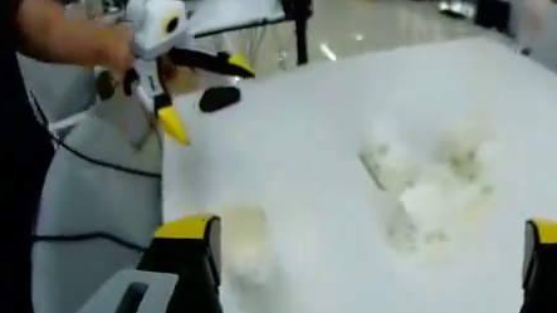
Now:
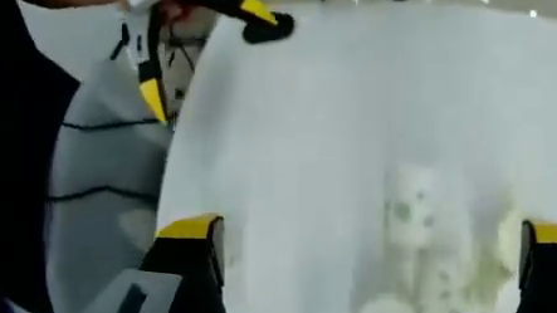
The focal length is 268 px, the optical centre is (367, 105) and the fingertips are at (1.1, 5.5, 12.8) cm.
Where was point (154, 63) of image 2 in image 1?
[166, 95]
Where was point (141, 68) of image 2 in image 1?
[156, 100]
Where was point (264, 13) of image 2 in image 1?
[247, 65]
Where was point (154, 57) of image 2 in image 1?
[166, 91]
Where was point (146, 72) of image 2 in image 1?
[161, 102]
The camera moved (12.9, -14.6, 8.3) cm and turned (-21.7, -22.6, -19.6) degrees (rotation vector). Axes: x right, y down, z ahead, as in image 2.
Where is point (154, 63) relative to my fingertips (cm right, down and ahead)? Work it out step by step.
Match in image 1: (166, 95)
Lens distortion: too large to triangulate
Depth: about 20.3 cm
Right of the camera: about -21.6 cm
Down from the camera: about -4.2 cm
Offset = (right, down, depth) - fingertips = (-21.6, -4.2, 20.3) - (1.1, 5.5, 12.8) = (-22.7, -9.7, 7.5) cm
Between the fingers? no
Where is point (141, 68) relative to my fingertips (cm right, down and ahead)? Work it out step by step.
Match in image 1: (156, 100)
Lens distortion: too large to triangulate
Depth: about 19.3 cm
Right of the camera: about -22.6 cm
Down from the camera: about -3.6 cm
Offset = (right, down, depth) - fingertips = (-22.6, -3.6, 19.3) - (1.1, 5.5, 12.8) = (-23.7, -9.1, 6.5) cm
Between the fingers? no
